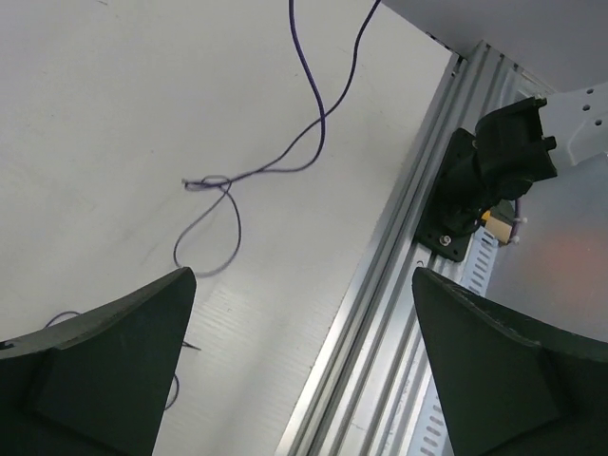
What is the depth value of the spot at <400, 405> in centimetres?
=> Looks like 39.5 cm.
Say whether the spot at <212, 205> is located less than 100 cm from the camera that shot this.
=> yes
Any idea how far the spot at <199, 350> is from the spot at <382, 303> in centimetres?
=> 20.4 cm
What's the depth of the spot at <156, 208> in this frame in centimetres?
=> I'd say 38.7 cm.
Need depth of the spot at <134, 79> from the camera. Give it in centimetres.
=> Around 42.3 cm.
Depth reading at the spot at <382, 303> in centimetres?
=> Estimated at 42.4 cm.
